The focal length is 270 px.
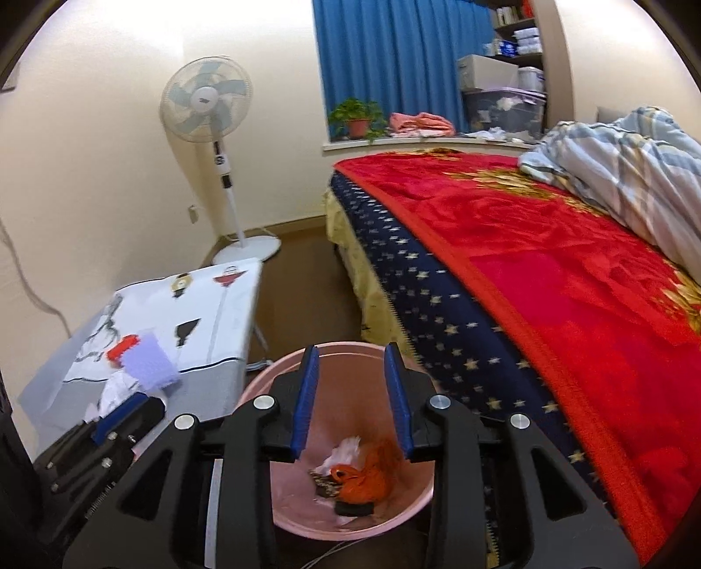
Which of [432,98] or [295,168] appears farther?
[432,98]

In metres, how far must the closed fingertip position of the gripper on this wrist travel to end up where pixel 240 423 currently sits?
0.07

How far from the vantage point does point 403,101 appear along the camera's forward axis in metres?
1.78

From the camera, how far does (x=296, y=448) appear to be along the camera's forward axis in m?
0.07

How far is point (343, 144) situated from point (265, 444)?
1.59 m

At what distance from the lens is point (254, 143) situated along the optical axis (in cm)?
127.5

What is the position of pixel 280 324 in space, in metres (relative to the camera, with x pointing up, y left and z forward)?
(-0.135, 0.258, 0.971)

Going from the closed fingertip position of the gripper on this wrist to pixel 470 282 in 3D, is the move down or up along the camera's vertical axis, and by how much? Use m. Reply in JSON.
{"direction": "up", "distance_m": 0.041}

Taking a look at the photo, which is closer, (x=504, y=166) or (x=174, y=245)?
(x=504, y=166)

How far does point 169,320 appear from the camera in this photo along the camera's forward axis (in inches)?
17.31

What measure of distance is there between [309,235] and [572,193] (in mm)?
1380

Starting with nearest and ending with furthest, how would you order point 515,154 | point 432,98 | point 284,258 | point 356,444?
point 356,444 → point 284,258 → point 515,154 → point 432,98

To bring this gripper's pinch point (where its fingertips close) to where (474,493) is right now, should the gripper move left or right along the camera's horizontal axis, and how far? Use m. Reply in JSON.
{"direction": "right", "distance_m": 0.026}

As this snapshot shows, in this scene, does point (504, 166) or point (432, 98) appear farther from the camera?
point (432, 98)

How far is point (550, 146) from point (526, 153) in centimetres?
10.1

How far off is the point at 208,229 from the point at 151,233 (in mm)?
597

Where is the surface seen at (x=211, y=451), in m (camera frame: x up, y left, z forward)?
(-0.048, 0.040, 0.061)

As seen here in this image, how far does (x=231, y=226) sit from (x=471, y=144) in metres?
1.65

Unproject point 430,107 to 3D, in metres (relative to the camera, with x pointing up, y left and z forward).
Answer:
(1.541, -0.691, 1.844)

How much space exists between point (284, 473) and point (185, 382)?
0.634 ft

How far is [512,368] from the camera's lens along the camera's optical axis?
160 mm

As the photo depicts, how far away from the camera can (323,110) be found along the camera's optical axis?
1270 mm

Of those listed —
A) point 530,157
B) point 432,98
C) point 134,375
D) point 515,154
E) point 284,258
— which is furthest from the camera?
point 432,98

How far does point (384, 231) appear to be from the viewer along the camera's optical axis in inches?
15.93

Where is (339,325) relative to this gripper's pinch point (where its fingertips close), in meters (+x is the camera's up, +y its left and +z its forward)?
(-0.098, 0.038, 0.814)

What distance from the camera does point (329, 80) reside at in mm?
1638

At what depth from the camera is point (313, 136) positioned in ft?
4.41
